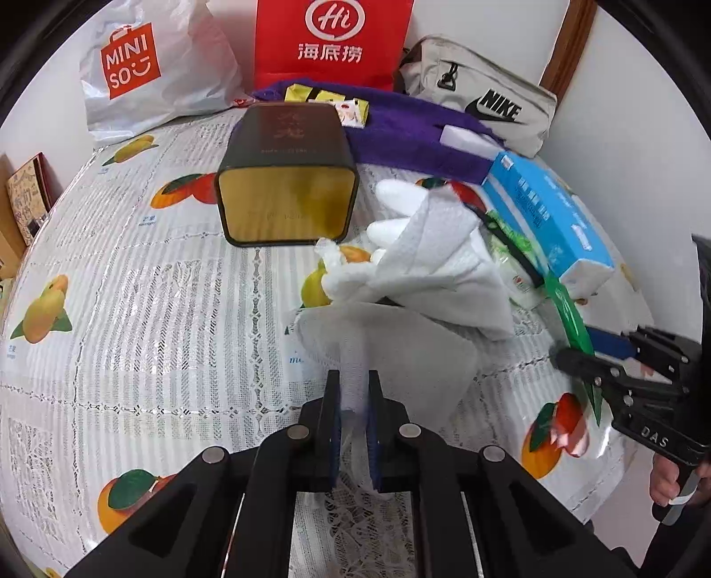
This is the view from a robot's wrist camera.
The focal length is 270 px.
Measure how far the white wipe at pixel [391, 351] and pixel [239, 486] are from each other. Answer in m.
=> Measured point to point, the white wipe at pixel [391, 351] and pixel [239, 486] are 0.094 meters apart.
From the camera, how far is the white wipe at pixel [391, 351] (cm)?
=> The white wipe at pixel [391, 351] sits 13.4 centimeters from the camera.
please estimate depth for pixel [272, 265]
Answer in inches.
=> Pixel [272, 265] is at a depth of 6.5 inches.
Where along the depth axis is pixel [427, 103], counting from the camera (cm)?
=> Pixel [427, 103] lies at roughly 34.4 centimeters from the camera.
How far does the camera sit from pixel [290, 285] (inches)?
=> The camera is separated from pixel [290, 285] by 6.3 inches.
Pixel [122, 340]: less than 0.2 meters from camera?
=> yep
